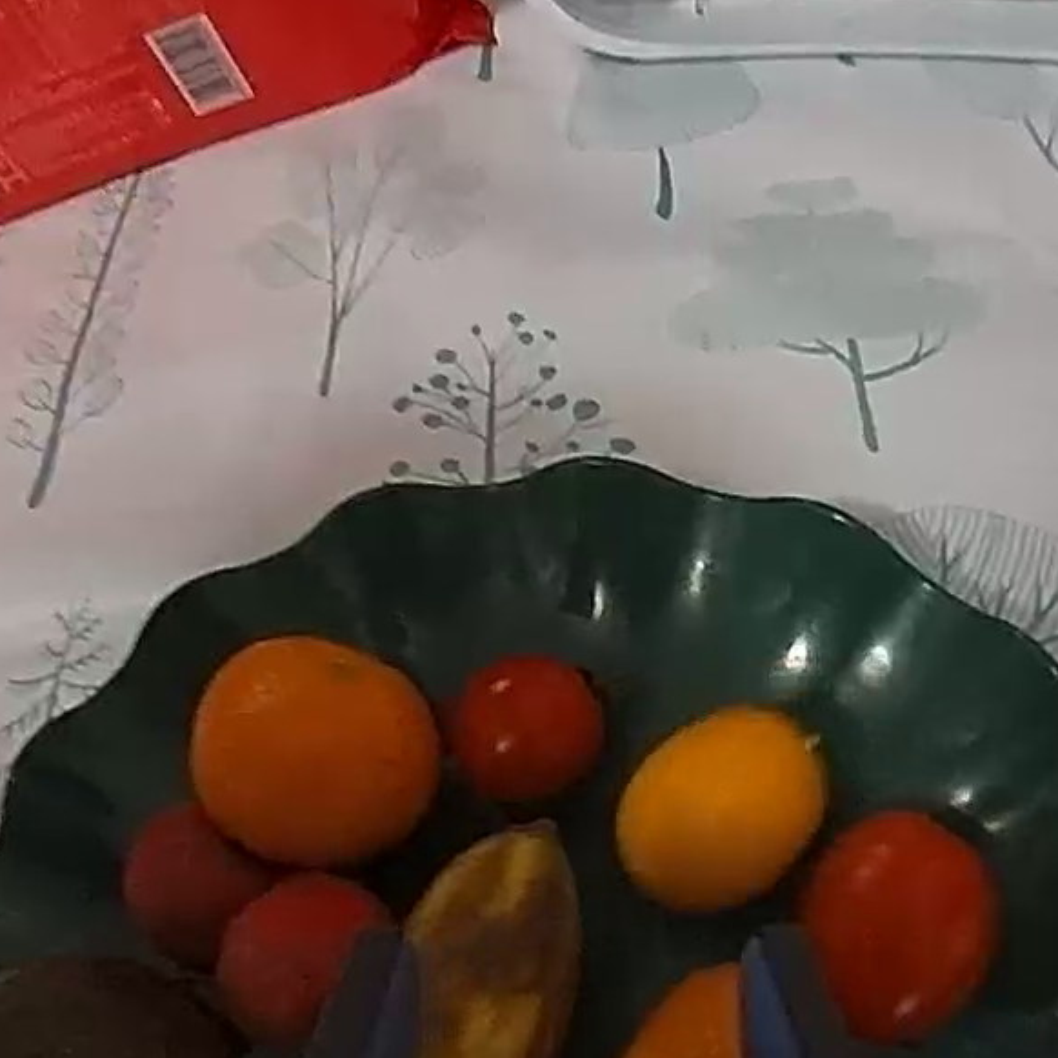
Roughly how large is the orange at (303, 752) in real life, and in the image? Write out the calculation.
Real size ~ 4.6 cm
Edge pixels: (189, 752), (439, 752)
Apparent size = 439 - 189 = 250 px
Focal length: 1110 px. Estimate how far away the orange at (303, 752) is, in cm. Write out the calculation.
Distance from the camera = focal length * real size / apparent size = 1110 * 4.6 / 250 = 20.4 cm
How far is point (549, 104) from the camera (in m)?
0.32
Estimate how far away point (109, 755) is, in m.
0.22
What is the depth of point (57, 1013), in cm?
15.9
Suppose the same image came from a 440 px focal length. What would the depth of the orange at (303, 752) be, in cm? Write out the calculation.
Distance from the camera = focal length * real size / apparent size = 440 * 4.6 / 250 = 8.1 cm
